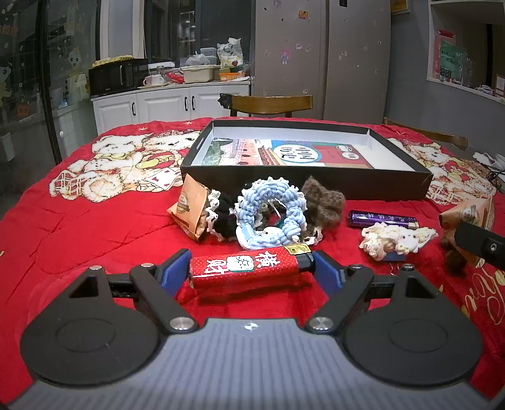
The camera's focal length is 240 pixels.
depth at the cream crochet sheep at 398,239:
0.16 meters
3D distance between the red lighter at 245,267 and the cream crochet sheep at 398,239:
0.12 meters
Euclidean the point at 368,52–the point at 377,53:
0.09 meters
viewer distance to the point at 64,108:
1.42 meters
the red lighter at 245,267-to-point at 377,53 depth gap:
1.07 meters
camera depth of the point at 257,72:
1.29 meters
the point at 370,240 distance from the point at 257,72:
1.37 meters
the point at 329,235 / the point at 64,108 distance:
2.22 meters
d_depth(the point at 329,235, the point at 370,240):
0.03 meters
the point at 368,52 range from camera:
1.20 meters
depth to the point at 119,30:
1.59 meters
